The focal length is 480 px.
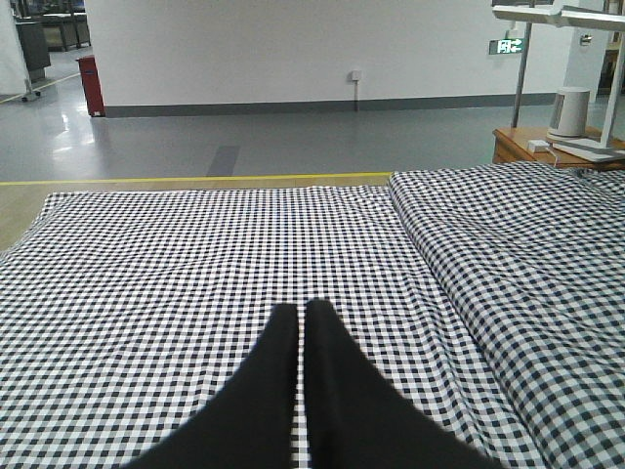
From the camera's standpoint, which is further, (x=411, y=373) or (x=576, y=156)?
(x=576, y=156)

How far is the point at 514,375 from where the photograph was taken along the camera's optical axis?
2.225 ft

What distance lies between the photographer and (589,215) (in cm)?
104.3

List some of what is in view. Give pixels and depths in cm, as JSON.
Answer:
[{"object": "bed", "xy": [176, 263], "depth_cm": 107.6}]

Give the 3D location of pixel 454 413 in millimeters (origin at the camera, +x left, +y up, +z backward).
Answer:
(-208, -270, -662)

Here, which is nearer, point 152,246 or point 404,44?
point 152,246

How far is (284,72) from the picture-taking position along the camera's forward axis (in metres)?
4.537

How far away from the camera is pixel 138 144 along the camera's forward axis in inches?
153.01

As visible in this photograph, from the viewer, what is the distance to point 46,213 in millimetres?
1364

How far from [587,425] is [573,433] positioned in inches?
0.70

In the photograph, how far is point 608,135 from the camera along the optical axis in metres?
1.696

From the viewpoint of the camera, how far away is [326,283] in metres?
0.985

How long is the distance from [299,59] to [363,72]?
61.5 centimetres

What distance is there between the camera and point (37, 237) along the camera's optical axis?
1.221m

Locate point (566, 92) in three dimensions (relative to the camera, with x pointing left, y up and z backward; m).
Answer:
(-0.980, 0.451, -1.801)

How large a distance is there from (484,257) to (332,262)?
31.5 cm

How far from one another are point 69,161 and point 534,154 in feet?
10.183

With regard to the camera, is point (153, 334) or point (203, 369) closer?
point (203, 369)
